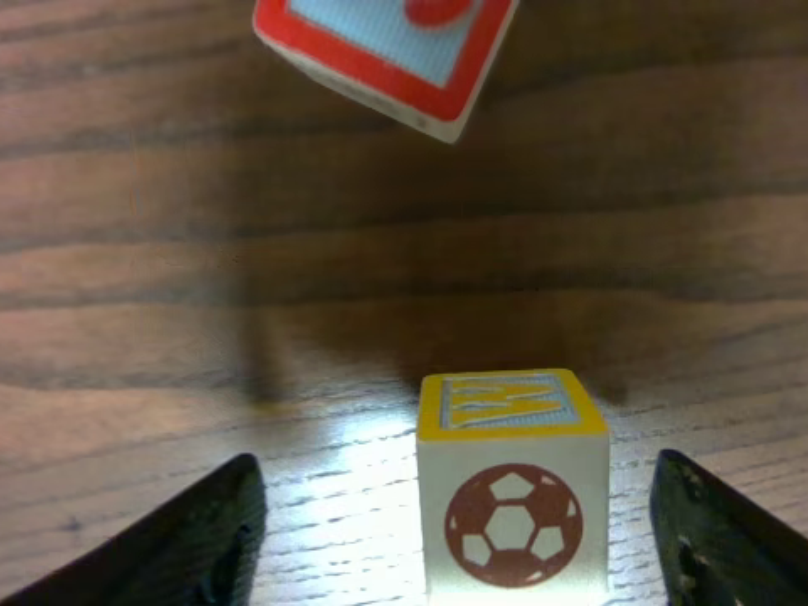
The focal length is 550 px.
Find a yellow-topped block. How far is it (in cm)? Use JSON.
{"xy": [512, 489], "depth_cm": 8.3}
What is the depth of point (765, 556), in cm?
6.6
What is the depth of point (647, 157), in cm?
10.3
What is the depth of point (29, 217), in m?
0.10
